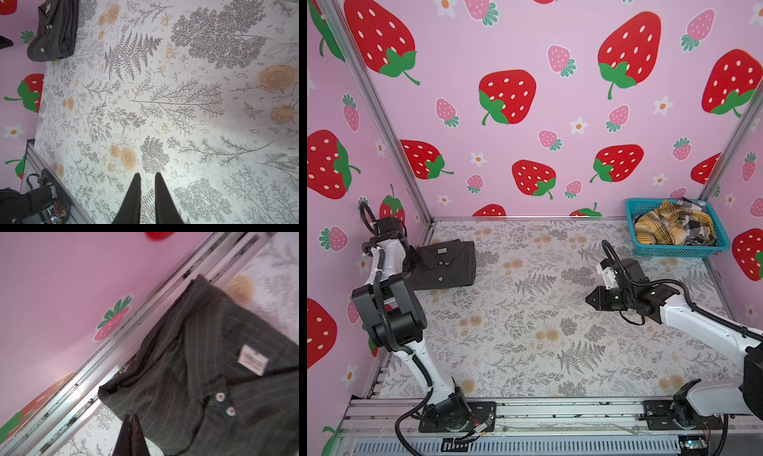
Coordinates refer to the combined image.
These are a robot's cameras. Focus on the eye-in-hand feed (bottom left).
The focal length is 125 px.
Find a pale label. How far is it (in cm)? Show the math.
Position in the image: (253, 360)
Opposite edges: (240, 352), (265, 368)
Size in the image = sqrt((265 - 240)**2 + (368 - 352)**2) = 30 px
Physical size ~ 3.5 cm
Depth = focal length * physical size / size in the image = 125 * 3.5 / 30 = 14.6 cm
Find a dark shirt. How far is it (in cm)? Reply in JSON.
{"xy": [209, 377], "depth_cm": 14.8}
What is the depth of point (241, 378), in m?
0.149
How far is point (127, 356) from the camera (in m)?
0.192
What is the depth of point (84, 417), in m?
0.194
